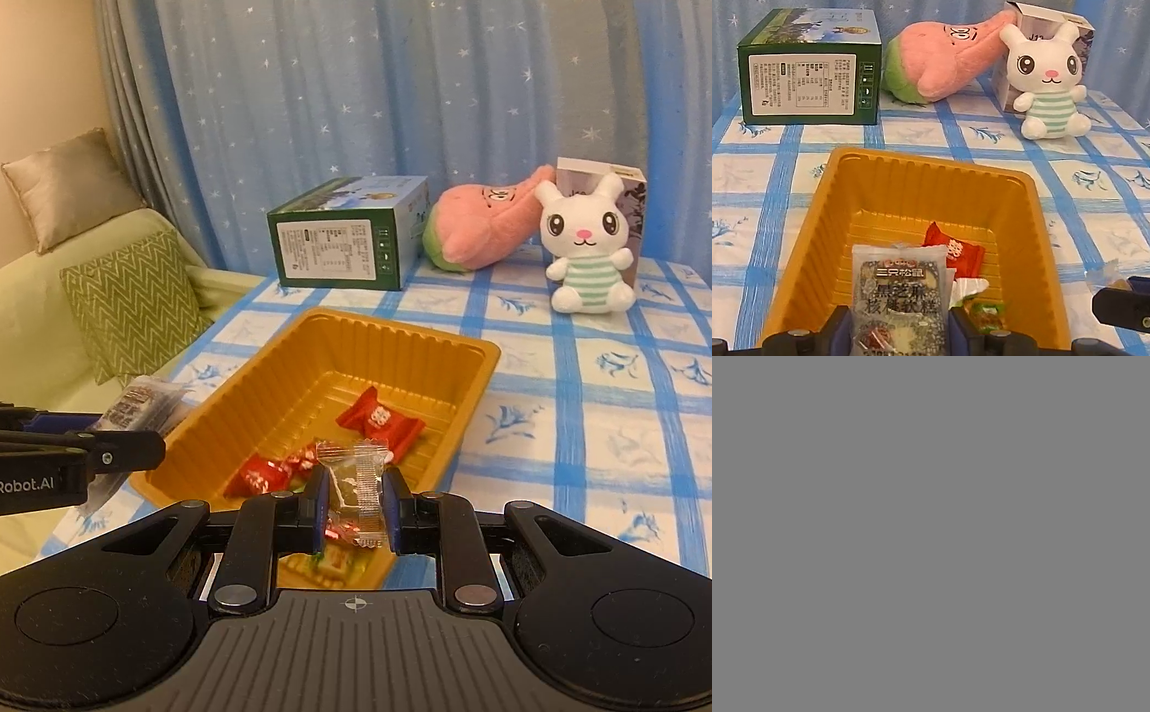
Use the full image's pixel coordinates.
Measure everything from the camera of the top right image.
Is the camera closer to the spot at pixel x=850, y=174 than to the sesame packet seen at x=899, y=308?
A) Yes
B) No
B)
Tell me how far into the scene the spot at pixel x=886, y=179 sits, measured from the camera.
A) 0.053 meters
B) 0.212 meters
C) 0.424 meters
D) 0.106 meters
C)
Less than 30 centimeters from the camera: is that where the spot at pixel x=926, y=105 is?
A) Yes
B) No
B)
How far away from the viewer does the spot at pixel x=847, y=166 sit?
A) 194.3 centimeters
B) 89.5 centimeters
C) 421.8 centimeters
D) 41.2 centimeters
D)
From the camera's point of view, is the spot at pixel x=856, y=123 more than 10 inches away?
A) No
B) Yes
B)
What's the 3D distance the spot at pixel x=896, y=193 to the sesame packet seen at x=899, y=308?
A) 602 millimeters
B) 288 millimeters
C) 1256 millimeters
B)
